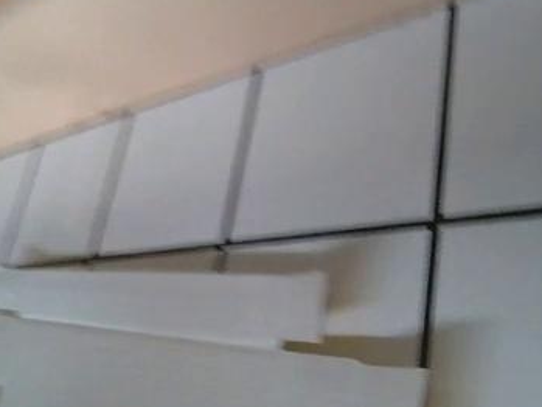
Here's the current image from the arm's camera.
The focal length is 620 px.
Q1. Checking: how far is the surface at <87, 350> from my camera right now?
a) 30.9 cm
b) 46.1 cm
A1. a

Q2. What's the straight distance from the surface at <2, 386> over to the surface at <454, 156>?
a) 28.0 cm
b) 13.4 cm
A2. a

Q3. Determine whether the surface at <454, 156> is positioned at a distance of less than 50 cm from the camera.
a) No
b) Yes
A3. b

